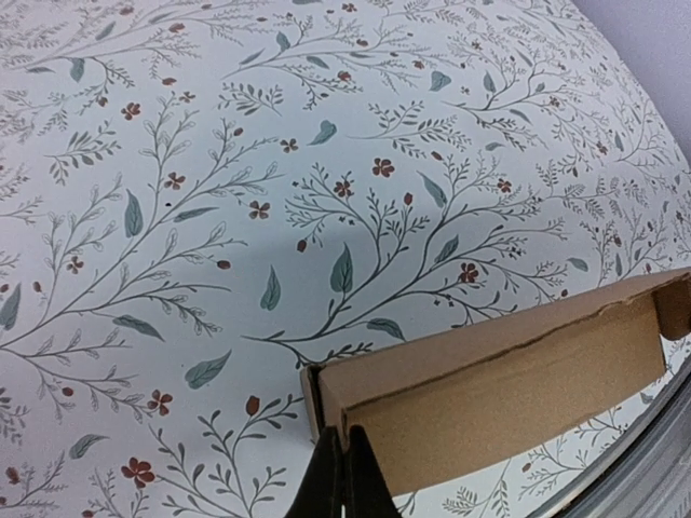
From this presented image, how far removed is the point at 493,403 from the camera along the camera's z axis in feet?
0.399

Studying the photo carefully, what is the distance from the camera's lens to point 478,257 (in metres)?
0.251

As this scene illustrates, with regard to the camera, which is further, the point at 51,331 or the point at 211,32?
the point at 211,32

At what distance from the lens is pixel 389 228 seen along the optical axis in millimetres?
244

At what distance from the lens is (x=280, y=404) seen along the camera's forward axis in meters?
0.195

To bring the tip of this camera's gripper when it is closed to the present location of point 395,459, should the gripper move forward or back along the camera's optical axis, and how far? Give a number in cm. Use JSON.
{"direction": "forward", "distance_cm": 1.8}

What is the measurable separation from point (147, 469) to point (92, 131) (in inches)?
9.40

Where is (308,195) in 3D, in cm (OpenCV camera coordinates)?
(-2.2, -3.8, 24.1)

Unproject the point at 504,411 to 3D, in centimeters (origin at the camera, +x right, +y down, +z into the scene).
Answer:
(6.2, 6.0, 12.2)

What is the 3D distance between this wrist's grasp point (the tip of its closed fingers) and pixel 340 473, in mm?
21

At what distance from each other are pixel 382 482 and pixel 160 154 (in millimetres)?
243

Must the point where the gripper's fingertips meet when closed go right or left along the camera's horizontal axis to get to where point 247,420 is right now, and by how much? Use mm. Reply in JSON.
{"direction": "left", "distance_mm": 53}

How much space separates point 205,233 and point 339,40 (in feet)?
0.709

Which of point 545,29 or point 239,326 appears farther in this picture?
point 545,29

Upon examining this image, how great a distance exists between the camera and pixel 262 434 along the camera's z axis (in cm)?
18.7

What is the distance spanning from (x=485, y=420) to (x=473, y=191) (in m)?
0.191

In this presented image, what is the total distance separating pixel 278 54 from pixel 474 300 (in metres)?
0.251

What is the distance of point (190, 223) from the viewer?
0.718 feet

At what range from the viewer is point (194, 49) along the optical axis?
0.267 m

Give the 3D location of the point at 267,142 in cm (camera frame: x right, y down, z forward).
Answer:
(-5.3, -7.8, 24.8)

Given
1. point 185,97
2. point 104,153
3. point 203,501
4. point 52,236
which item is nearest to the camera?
point 203,501

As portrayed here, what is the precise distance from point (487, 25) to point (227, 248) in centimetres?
39.5

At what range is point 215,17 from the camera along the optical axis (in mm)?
284

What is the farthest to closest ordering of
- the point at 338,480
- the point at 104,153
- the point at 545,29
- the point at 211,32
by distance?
the point at 545,29 → the point at 211,32 → the point at 104,153 → the point at 338,480

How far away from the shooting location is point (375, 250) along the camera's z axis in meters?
0.237

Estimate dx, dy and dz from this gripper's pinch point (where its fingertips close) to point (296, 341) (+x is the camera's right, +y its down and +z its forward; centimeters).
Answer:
(-2.7, -0.2, 11.6)

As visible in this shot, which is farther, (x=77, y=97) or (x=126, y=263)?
(x=77, y=97)
